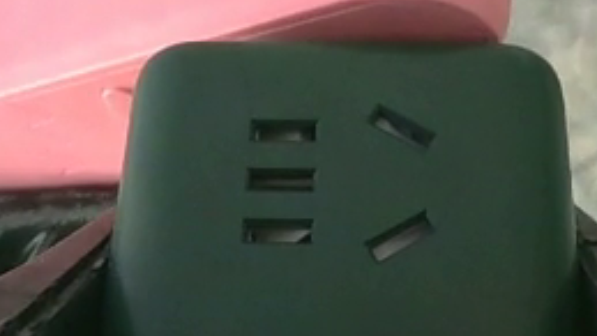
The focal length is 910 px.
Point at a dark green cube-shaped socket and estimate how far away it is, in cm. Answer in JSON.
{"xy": [346, 327], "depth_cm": 10.0}
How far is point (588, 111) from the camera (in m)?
0.348
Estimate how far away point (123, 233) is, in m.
0.107
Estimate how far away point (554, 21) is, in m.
0.326
